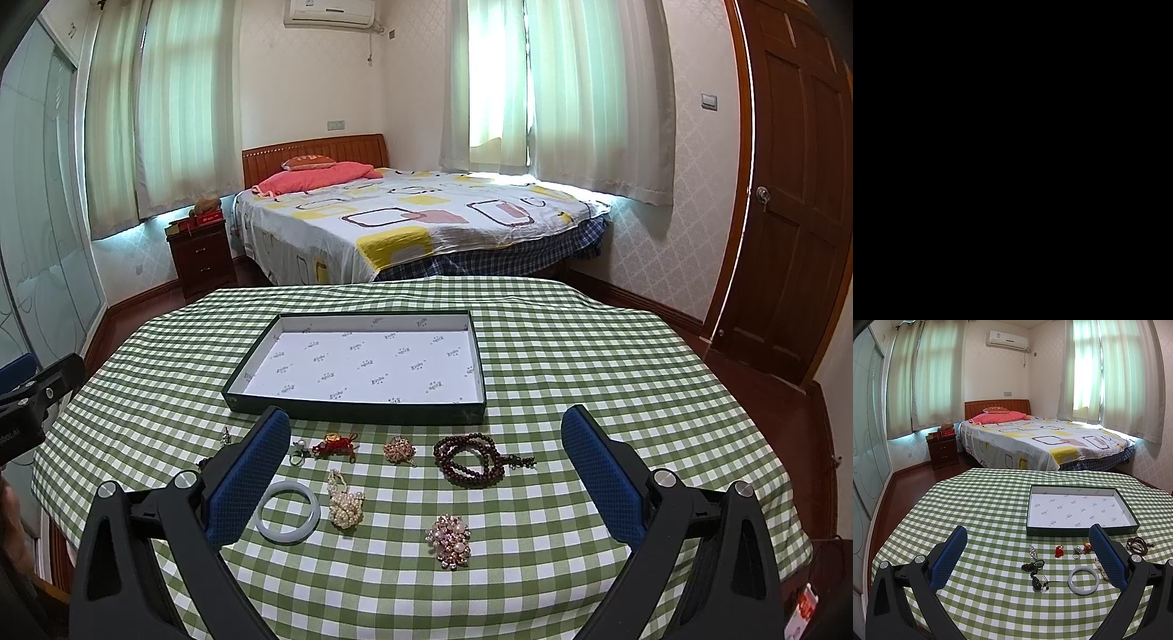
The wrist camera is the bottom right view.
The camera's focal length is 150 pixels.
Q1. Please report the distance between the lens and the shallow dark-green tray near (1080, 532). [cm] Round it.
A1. 34cm

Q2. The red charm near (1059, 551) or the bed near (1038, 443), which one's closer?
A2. the red charm

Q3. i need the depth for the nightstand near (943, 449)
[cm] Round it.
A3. 206cm

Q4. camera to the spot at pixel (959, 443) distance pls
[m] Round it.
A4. 2.42m

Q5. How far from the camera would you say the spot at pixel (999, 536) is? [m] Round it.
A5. 0.37m

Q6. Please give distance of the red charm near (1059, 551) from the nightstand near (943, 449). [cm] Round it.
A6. 219cm

